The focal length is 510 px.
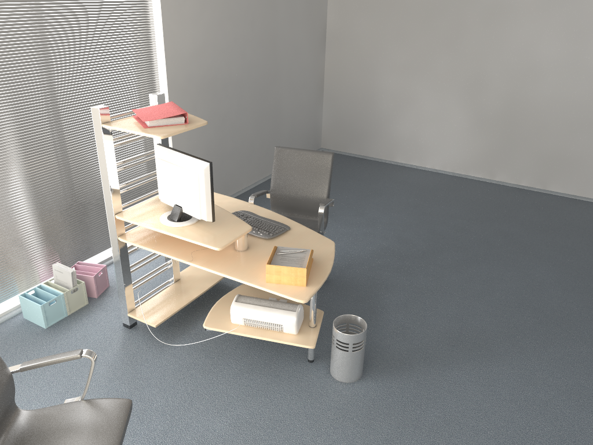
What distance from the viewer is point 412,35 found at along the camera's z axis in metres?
6.38

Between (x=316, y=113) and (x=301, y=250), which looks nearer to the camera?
(x=301, y=250)

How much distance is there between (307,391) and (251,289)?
842mm

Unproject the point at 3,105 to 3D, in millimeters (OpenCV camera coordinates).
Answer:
(-1952, -780, 3417)

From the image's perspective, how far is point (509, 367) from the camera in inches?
132

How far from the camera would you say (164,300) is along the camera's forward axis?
12.2 ft

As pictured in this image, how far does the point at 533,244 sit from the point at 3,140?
4.60 metres

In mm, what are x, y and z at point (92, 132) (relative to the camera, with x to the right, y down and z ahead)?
(-1623, -713, 4094)

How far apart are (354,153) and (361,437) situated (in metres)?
5.07

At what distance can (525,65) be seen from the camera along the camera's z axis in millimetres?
5868

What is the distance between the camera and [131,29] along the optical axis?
4180 mm

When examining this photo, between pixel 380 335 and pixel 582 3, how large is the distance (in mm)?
4294

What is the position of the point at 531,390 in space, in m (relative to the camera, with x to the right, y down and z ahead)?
(1.46, 1.04, 3.18)

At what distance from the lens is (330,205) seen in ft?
13.5

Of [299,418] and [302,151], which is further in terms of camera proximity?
[302,151]

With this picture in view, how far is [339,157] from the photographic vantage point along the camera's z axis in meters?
7.28

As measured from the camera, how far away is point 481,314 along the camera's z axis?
3.89 meters

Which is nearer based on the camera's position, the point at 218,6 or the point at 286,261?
the point at 286,261

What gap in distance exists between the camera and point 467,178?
664cm

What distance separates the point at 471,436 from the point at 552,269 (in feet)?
7.50

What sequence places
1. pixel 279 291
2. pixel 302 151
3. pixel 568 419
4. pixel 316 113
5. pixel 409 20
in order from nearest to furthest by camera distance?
pixel 279 291 → pixel 568 419 → pixel 302 151 → pixel 409 20 → pixel 316 113

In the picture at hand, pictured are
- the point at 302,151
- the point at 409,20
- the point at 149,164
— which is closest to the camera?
the point at 302,151

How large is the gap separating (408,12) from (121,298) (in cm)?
488
